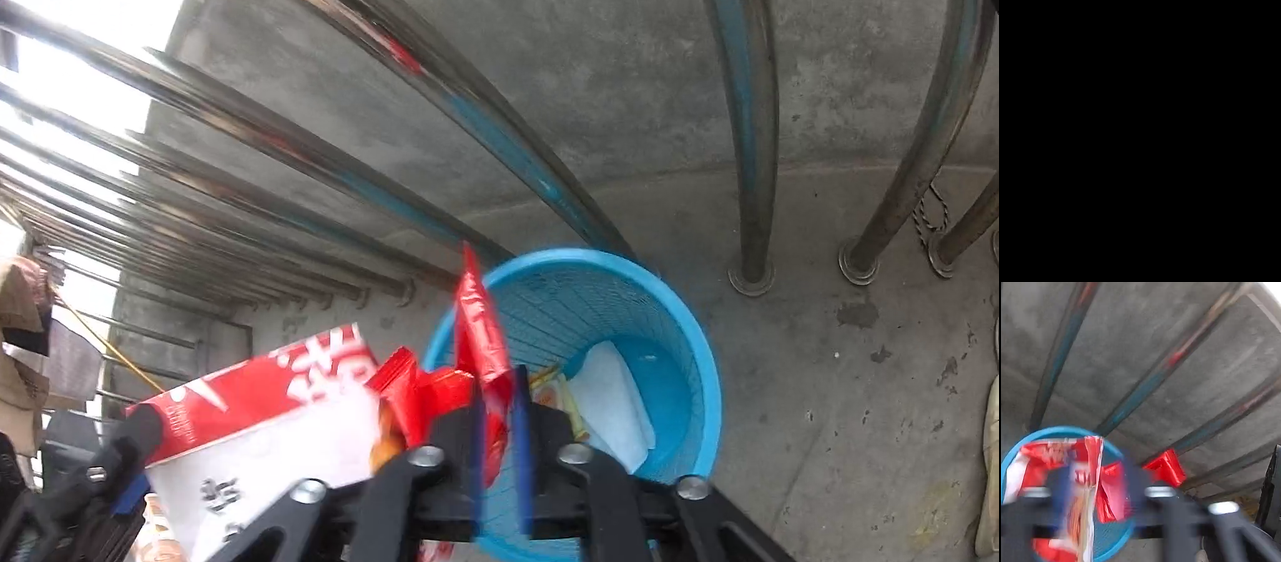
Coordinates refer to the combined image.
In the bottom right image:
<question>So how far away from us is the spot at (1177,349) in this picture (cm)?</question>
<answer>26 centimeters</answer>
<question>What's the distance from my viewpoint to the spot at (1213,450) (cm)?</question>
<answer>67 centimeters</answer>
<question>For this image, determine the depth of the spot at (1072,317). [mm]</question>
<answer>245 millimeters</answer>
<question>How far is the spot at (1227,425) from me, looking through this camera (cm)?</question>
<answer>36 centimeters</answer>
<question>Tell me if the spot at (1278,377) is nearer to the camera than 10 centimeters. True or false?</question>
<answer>False</answer>
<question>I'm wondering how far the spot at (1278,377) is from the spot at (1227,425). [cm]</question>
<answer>12 centimeters</answer>
